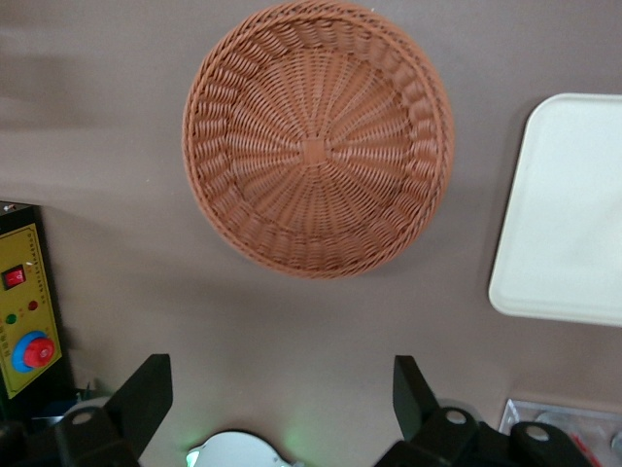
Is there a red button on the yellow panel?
Yes, the yellow panel has a red button on it.

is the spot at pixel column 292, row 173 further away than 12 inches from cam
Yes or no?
yes

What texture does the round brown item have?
woven, wicker-like

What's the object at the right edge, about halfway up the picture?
It's a white tray with rounded corners.

